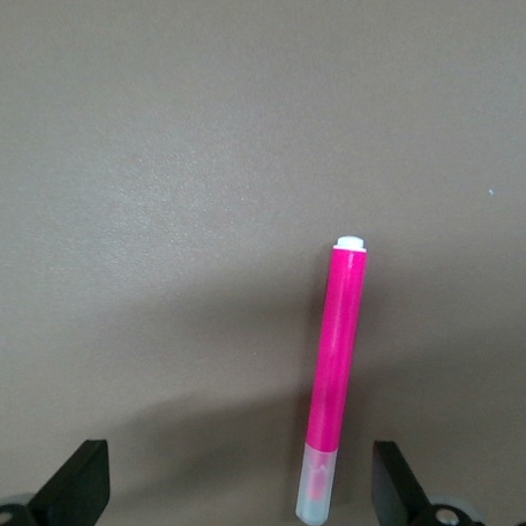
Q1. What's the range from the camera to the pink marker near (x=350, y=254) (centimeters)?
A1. The depth of the pink marker near (x=350, y=254) is 18.8 centimeters.

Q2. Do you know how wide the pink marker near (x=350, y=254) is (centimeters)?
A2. The pink marker near (x=350, y=254) is roughly 1.4 centimeters across.

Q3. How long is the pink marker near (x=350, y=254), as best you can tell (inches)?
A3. The true length of the pink marker near (x=350, y=254), not its pixel size, is 5.2 inches.

